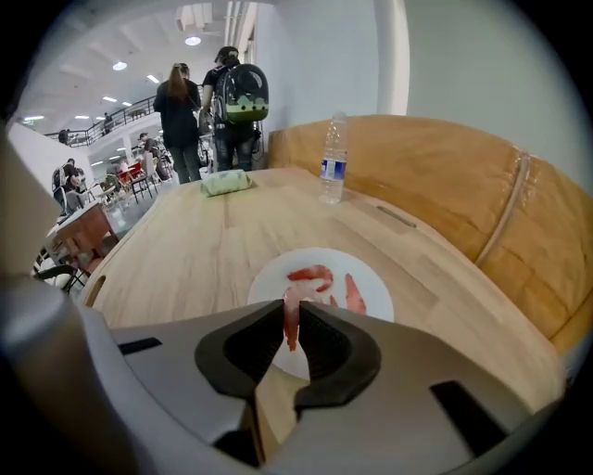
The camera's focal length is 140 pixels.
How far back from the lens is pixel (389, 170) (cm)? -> 36.3 centimetres
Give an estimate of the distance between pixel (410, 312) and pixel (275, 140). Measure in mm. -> 1413 millimetres
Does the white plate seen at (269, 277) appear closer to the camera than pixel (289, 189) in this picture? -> yep
